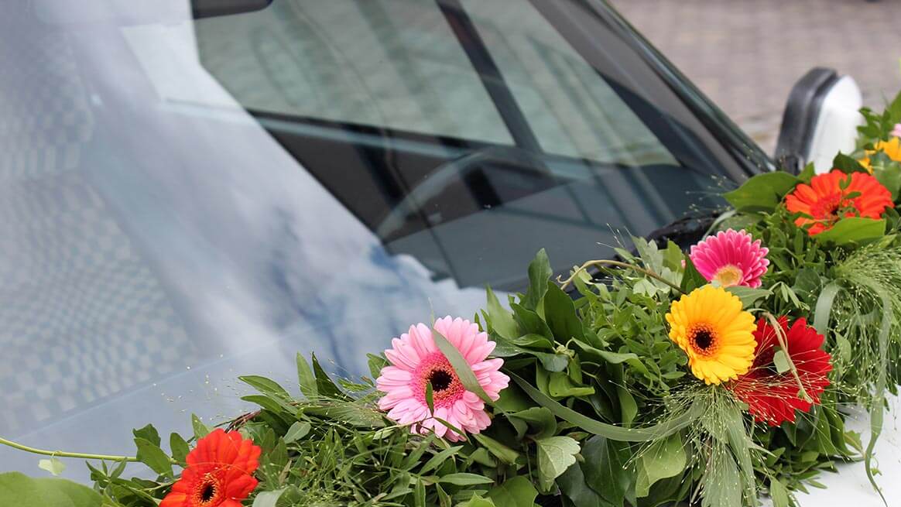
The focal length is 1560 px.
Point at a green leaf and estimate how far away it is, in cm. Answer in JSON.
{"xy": [611, 429], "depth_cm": 134.3}
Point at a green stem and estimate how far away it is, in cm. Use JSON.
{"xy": [620, 265], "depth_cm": 150.2}
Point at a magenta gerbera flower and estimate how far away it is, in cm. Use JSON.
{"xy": [442, 378], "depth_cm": 135.2}
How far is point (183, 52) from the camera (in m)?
1.784
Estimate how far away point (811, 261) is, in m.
1.583
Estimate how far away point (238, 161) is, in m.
1.658
